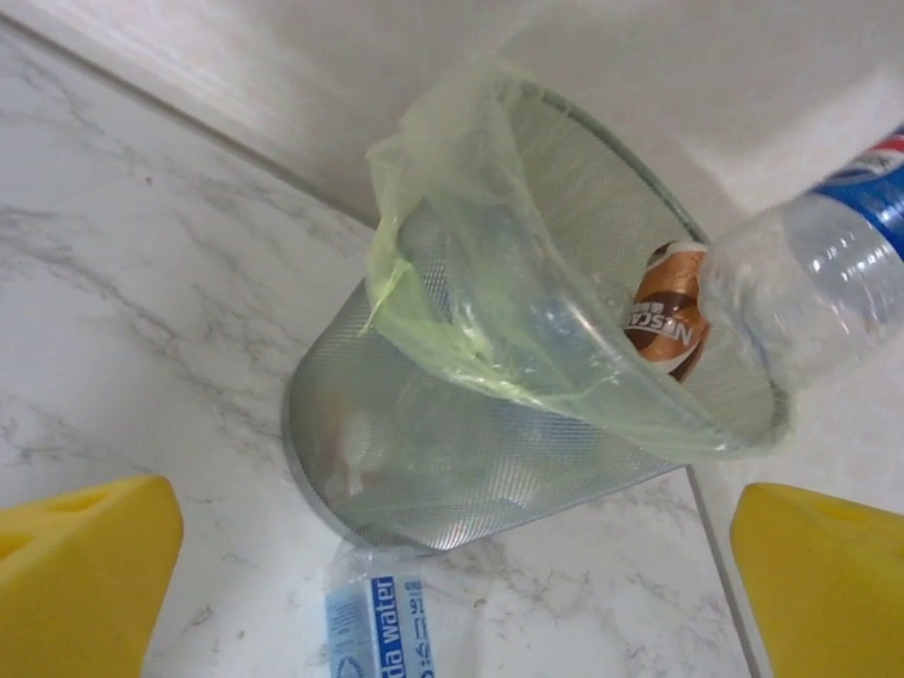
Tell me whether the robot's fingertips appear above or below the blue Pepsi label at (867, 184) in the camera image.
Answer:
Below.
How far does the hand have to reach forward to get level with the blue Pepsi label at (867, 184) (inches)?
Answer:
Approx. 4.6 in.
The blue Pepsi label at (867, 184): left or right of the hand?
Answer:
Right!
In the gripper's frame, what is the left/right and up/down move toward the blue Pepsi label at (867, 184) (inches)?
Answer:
Right by 5.3 in and up by 1.1 in.
